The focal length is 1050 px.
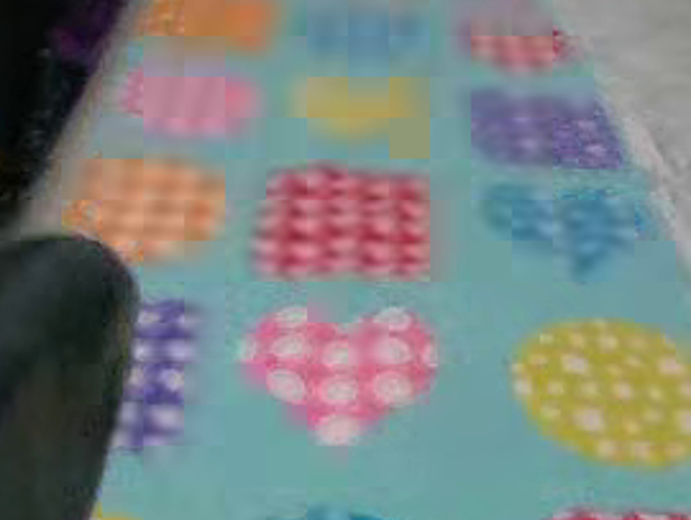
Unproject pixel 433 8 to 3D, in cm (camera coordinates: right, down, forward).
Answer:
(9.4, -26.7, 109.6)

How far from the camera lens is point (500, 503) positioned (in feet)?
1.83

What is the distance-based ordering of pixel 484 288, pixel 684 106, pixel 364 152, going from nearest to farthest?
pixel 484 288, pixel 364 152, pixel 684 106

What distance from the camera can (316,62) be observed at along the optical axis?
967 mm

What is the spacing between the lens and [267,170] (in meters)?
0.81

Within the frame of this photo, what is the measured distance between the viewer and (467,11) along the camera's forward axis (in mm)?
1103

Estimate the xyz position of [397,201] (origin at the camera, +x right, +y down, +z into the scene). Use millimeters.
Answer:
(40, -45, 793)

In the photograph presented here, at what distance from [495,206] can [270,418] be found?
0.29 metres

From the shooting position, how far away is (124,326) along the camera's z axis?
99 millimetres

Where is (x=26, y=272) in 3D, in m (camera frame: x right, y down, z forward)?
(-0.027, 0.001, 0.089)

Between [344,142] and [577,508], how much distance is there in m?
0.40

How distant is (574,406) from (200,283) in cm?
25.5

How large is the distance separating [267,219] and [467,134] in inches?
8.62

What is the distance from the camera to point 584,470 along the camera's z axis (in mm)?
583

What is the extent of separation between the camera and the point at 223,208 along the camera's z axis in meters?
0.76

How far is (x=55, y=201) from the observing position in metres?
0.75

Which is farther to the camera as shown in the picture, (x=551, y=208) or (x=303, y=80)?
(x=303, y=80)

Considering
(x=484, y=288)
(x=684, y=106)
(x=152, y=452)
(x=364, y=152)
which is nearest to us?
(x=152, y=452)

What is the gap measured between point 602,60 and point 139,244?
0.56 m

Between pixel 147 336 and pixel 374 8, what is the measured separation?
550 millimetres

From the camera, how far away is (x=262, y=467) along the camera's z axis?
0.57 m

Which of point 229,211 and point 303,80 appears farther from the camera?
point 303,80

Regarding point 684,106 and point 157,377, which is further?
point 684,106
